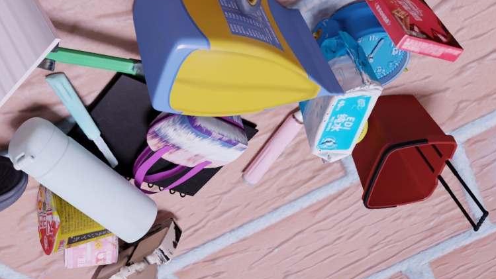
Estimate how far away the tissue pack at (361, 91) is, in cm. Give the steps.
Edges: (355, 40), (316, 156)
True span parallel to the image plane: about 14.6 cm
Apparent span = sqrt((355 - 316)^2 + (156 - 40)^2) = 122 px
Focal length: about 610 px
Depth = focal length * true span / apparent span = 610 * 14.6 / 122 = 73.0 cm
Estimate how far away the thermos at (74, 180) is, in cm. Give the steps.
Edges: (14, 133), (152, 225)
True span parallel to the image plane: about 21.2 cm
Apparent span = sqrt((152 - 14)^2 + (225 - 133)^2) = 166 px
Depth = focal length * true span / apparent span = 610 * 21.2 / 166 = 77.9 cm
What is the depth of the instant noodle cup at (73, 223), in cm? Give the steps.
Edges: (39, 186), (111, 235)
True span parallel to the image plane: about 12.3 cm
Apparent span = sqrt((111 - 39)^2 + (235 - 186)^2) = 87 px
Depth = focal length * true span / apparent span = 610 * 12.3 / 87 = 86.2 cm
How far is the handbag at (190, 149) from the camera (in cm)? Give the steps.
Edges: (132, 171), (248, 140)
True span parallel to the image plane: about 16.1 cm
Apparent span = sqrt((248 - 132)^2 + (171 - 140)^2) = 120 px
Depth = focal length * true span / apparent span = 610 * 16.1 / 120 = 81.8 cm
